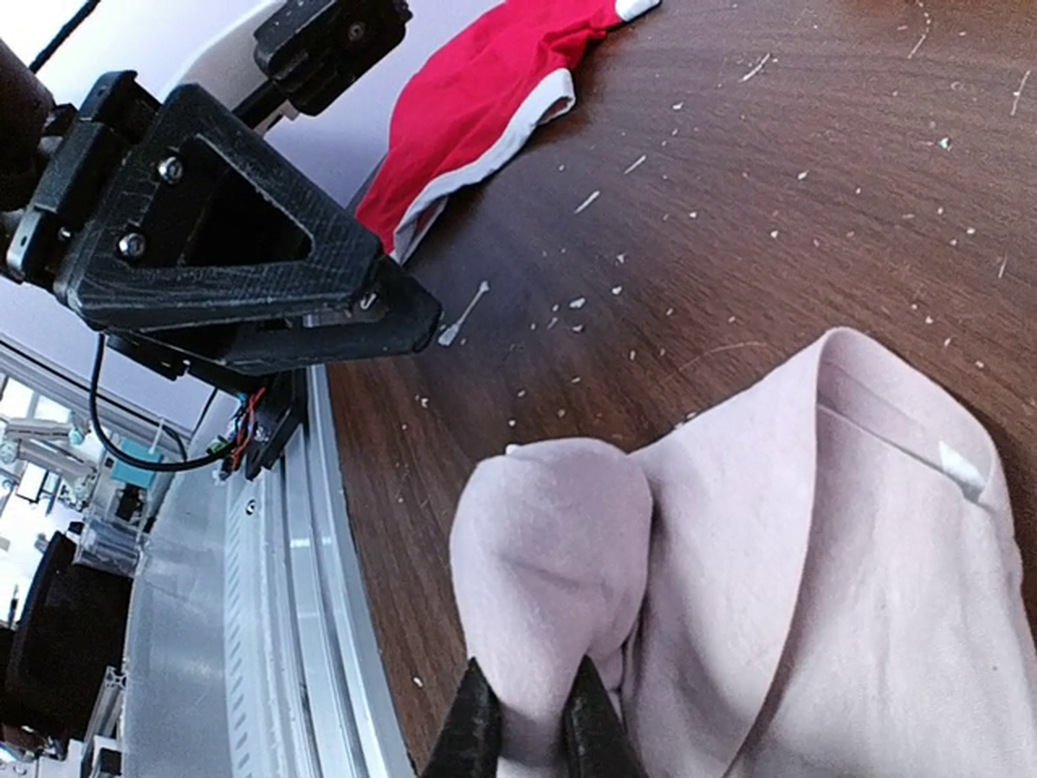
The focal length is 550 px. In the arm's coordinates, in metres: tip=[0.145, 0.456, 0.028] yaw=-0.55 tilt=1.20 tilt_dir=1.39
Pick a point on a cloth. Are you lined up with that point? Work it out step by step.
Cloth: pixel (786, 582)
Going straight down, the gripper lands at: (602, 685)
Gap right in the image ≈ 0.045 m
Gap up in the image ≈ 0.010 m
Image right, in the arm's axes = (cos(yaw), sin(yaw)) = (cos(-0.55), sin(-0.55)) = (0.853, -0.523)
Image up, in the arm's axes = (-sin(yaw), cos(yaw)) = (0.523, 0.853)
Move = gap right × image right + gap up × image up = 0.045 × (0.853, -0.523) + 0.010 × (0.523, 0.853) = (0.044, -0.015) m
Goal = tip + move = (0.145, 0.456) + (0.044, -0.015) = (0.189, 0.441) m
Distance to move = √(0.044² + (-0.015)²) = 0.046 m
Lined up (within 0.02 m)? 0.046 ≥ 0.02, so no
